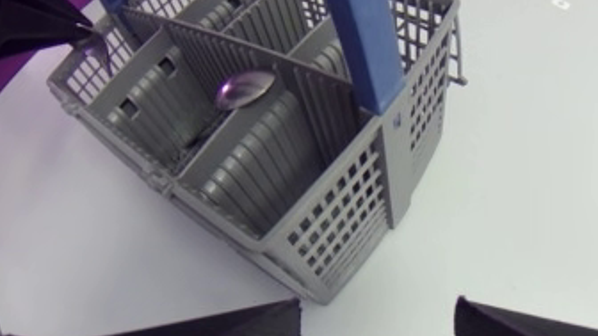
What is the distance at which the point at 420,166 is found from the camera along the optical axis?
0.25 m

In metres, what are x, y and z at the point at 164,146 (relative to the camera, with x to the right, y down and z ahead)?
(-0.093, -0.016, 0.267)

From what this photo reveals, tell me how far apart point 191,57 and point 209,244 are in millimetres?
125

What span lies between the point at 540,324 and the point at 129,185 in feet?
1.06

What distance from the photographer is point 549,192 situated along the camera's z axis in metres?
0.23

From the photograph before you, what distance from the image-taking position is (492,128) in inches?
10.42

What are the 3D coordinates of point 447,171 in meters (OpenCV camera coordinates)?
(0.098, 0.002, 0.256)

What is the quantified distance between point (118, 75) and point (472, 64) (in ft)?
0.86

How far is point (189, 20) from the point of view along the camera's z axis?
9.69 inches

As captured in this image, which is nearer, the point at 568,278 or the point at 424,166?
the point at 568,278

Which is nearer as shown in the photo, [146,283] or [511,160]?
[511,160]

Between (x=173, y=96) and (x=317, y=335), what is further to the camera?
(x=173, y=96)

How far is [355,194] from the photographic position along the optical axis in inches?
6.90

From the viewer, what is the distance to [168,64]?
9.88 inches

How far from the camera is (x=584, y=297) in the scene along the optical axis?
188mm

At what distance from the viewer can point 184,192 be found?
164mm

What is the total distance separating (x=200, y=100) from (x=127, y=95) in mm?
52
